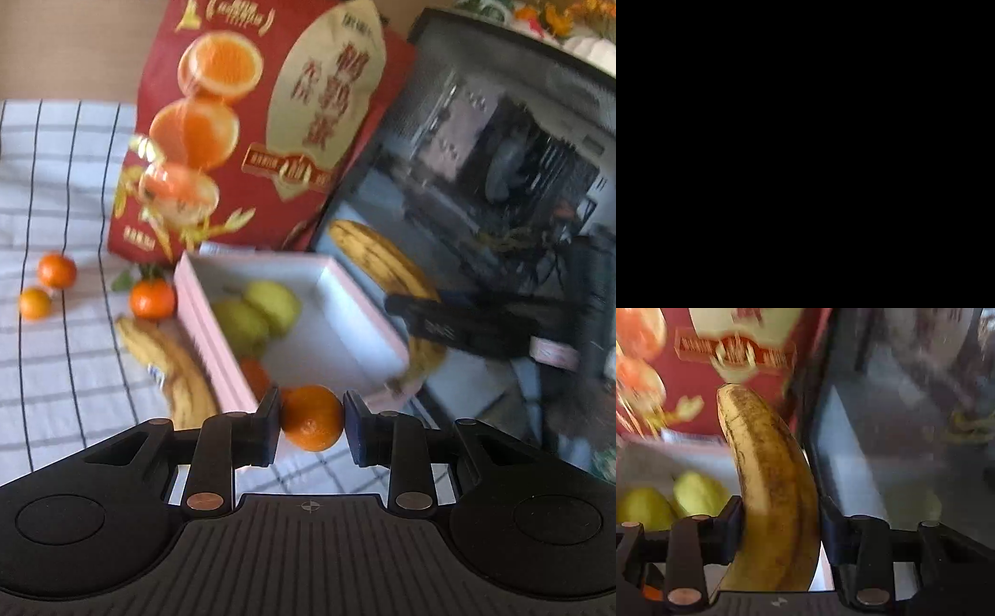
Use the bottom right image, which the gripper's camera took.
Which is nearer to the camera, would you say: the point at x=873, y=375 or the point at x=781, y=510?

the point at x=781, y=510

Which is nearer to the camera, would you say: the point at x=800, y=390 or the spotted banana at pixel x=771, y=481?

the spotted banana at pixel x=771, y=481

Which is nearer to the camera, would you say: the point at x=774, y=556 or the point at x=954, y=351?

the point at x=774, y=556

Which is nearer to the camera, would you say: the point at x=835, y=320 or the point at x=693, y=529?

the point at x=693, y=529

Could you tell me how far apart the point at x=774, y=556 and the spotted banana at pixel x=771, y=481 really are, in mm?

29 mm

